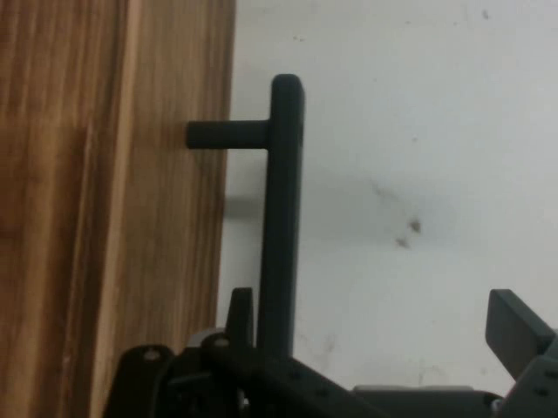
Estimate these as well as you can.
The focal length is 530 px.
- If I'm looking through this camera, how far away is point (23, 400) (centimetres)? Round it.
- 18cm.
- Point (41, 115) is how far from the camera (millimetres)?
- 191mm.
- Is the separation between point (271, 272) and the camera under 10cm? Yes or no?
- No.
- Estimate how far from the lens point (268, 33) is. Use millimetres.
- 330mm.
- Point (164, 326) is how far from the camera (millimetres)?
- 234mm.
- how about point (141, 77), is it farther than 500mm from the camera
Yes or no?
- No.
